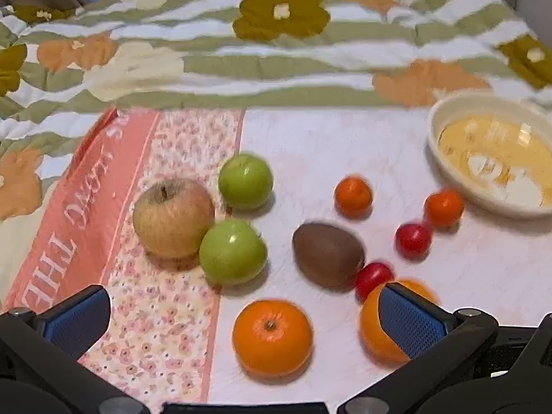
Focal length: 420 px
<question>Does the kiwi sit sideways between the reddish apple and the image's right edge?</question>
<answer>yes</answer>
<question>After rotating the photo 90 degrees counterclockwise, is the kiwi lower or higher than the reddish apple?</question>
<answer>higher</answer>
